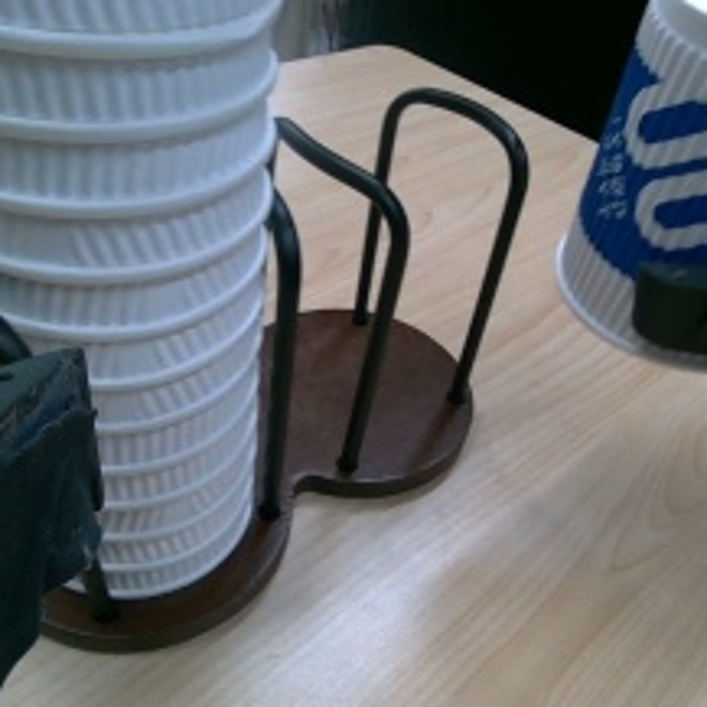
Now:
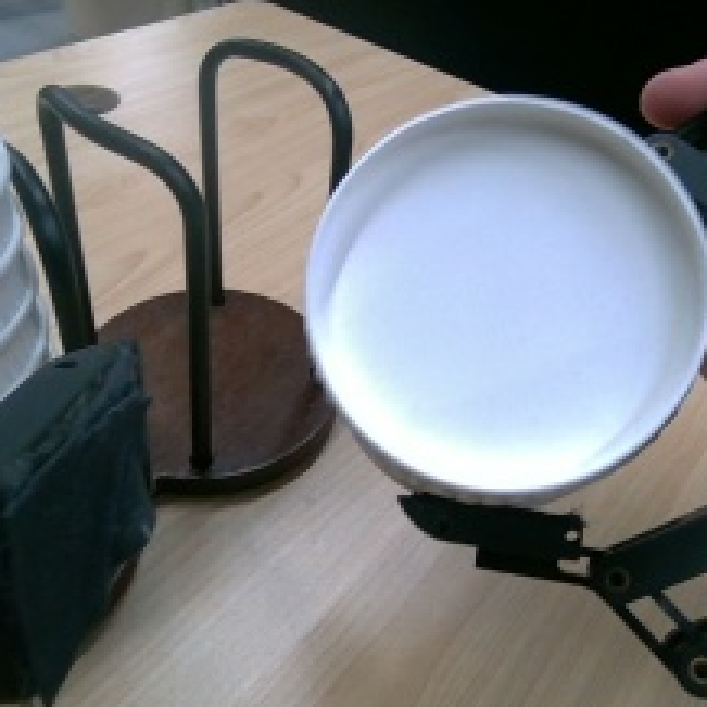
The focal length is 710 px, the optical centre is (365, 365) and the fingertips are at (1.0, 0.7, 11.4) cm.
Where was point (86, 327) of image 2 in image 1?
[295, 330]
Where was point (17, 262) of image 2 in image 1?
[259, 269]
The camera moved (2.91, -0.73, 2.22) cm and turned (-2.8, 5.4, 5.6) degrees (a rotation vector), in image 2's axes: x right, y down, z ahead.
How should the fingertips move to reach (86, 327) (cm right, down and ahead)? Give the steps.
In image 1: (295, 330)
Lens distortion: small
Without the rotation = (295, 330) rotated by (2.8, -5.4, -5.6) degrees = (221, 305)
Parallax in x = 221 - 86 = 135 px
Pixels from centre = 221 - 365 = -144 px
Depth = (focal length × move right - pixels from centre × move ahead) / parallax = (710 × 2.91 - (-144) × 2.22) / 135 = (2066.1 - (-319.68)) / 135 = 2385.78 / 135 = 17.7 cm
Right of the camera = (x - centre x) × depth / focal length = (86 - 365) × 17.7 / 710 = -7.0 cm
Down from the camera = (y - centre y) × depth / focal length = (327 - 365) × 17.7 / 710 = -0.9 cm
From the fingertips = (right, down, depth) - fingertips = (-7.0, -0.9, 17.7) - (1.0, 0.7, 11.4) = (-8.0, -1.6, 6.3) cm
Between the fingers? no
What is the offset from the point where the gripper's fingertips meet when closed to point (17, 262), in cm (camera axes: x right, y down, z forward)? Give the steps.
In image 1: (259, 269)
Lens distortion: small
Without the rotation = (259, 269) rotated by (2.8, -5.4, -5.6) degrees = (178, 246)
Parallax in x = 178 - 17 = 161 px
Pixels from centre = 178 - 365 = -187 px
Depth = (focal length × move right - pixels from centre × move ahead) / parallax = (710 × 2.91 - (-187) × 2.22) / 161 = (2066.1 - (-415.14)) / 161 = 2481.24 / 161 = 15.4 cm
Right of the camera = (x - centre x) × depth / focal length = (17 - 365) × 15.4 / 710 = -7.5 cm
Down from the camera = (y - centre y) × depth / focal length = (262 - 365) × 15.4 / 710 = -2.2 cm
From the fingertips = (right, down, depth) - fingertips = (-7.5, -2.2, 15.4) - (1.0, 0.7, 11.4) = (-8.5, -2.9, 4.0) cm
Between the fingers? no
